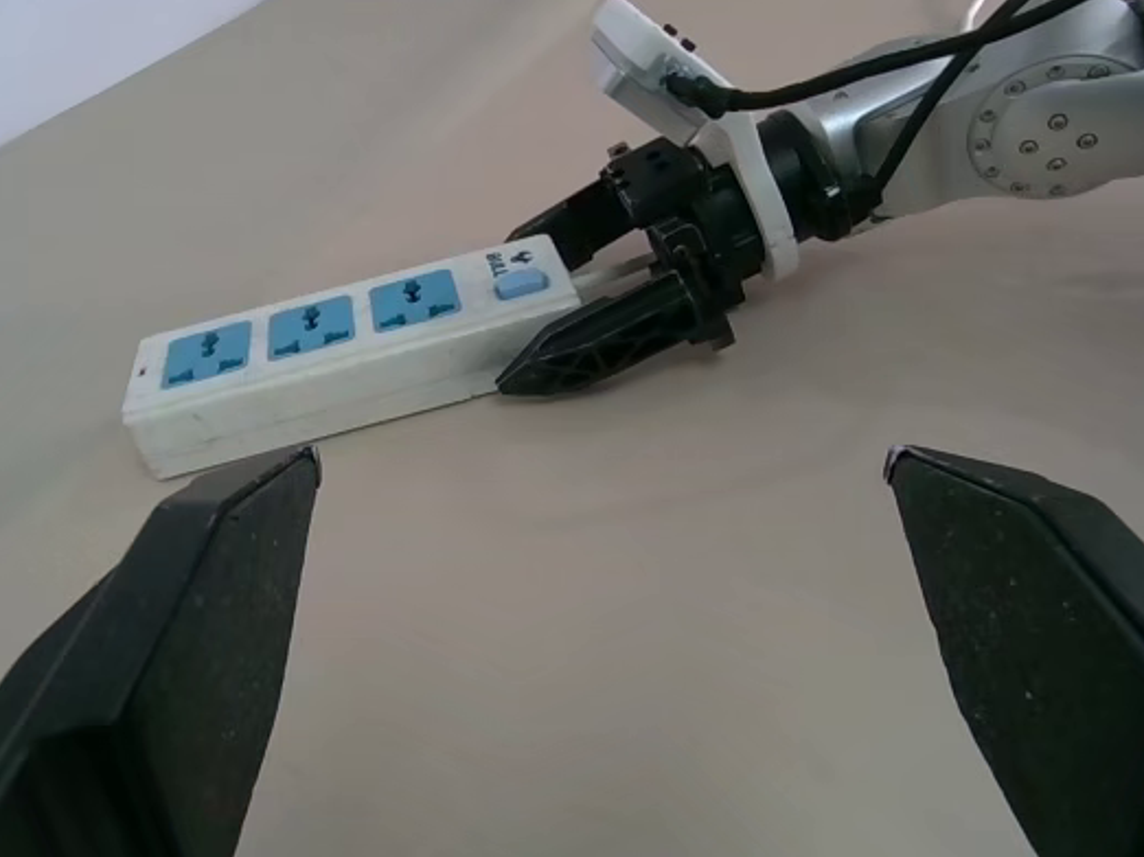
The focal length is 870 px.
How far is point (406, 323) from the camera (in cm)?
33.3
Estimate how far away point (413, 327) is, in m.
0.330
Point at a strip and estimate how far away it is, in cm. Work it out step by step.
Pixel: (312, 343)
Endpoints: (121, 417), (579, 296)
Span in the image = √((579 - 121)² + (417 - 296)²) = 474 px
Actual span ≈ 17.7 cm
Distance = focal length · actual span / span in the image = 870 · 17.7 / 474 = 32.5 cm
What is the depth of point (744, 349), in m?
0.342
